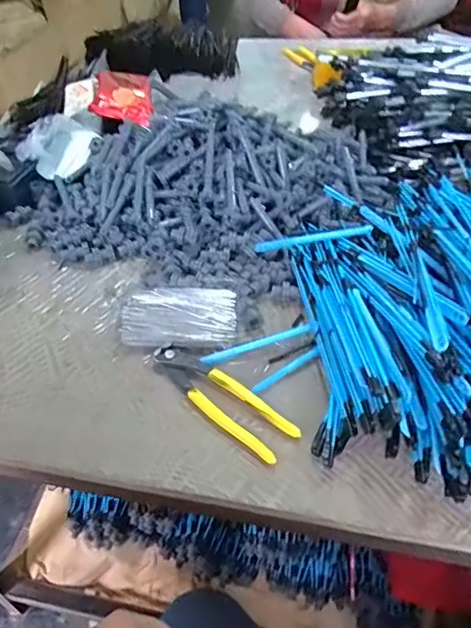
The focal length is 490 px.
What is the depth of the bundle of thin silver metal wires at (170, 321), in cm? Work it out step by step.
Edges: (118, 317), (237, 317)
Real size across the line of sight: about 13.6 cm
Size in the image = 237 - 118 = 119 px
Depth = focal length * real size / size in the image = 490 * 13.6 / 119 = 56.0 cm
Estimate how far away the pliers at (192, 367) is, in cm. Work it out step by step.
Edges: (153, 359), (275, 456)
Real size across the line of sight: about 15.5 cm
Size in the image = sqrt((275 - 153)^2 + (456 - 359)^2) = 156 px
Depth = focal length * real size / size in the image = 490 * 15.5 / 156 = 48.7 cm
